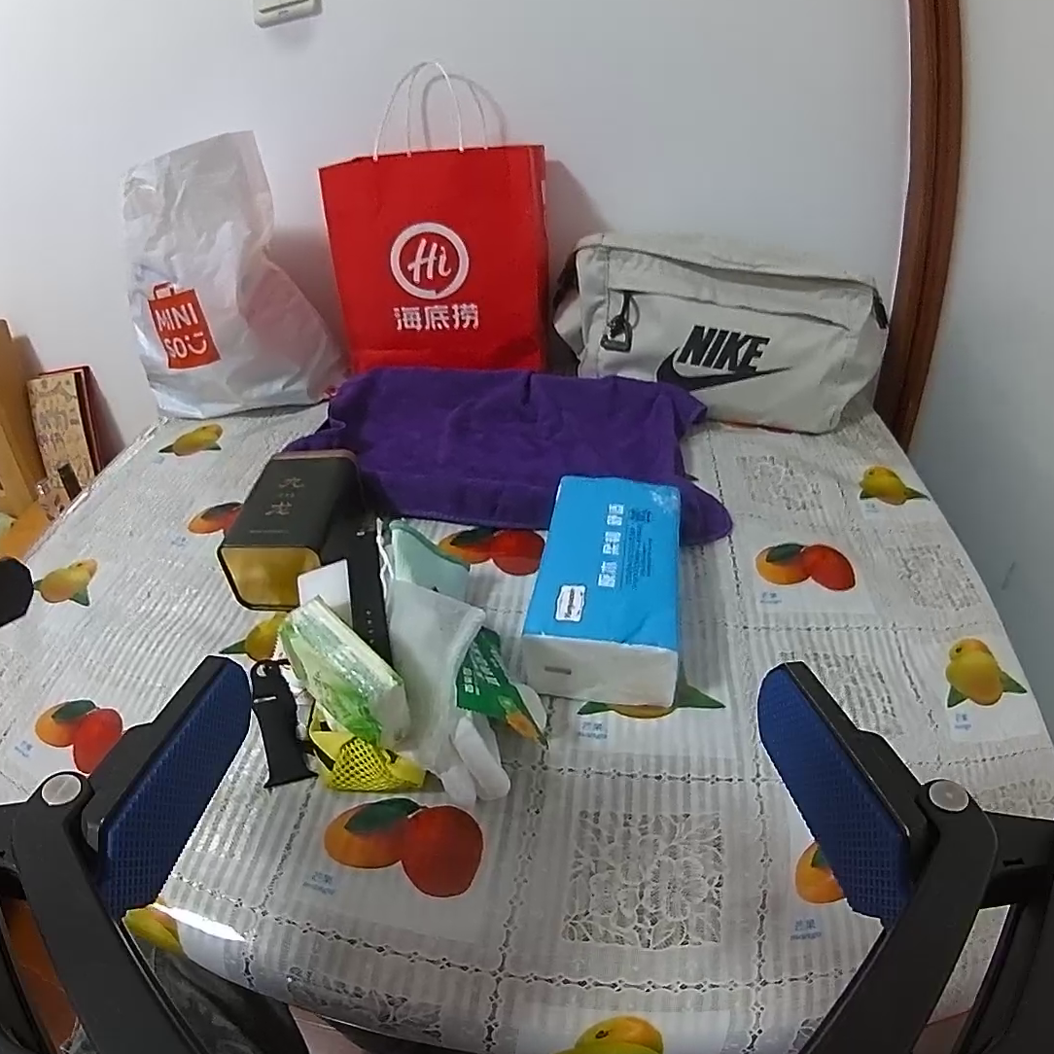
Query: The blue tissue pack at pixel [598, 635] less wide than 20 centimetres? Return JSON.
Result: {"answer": true}
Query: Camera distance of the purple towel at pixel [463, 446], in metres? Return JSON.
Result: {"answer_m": 0.576}
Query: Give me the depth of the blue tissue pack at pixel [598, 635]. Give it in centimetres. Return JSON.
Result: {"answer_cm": 31.4}
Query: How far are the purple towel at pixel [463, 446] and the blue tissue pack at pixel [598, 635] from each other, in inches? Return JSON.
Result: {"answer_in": 11.9}
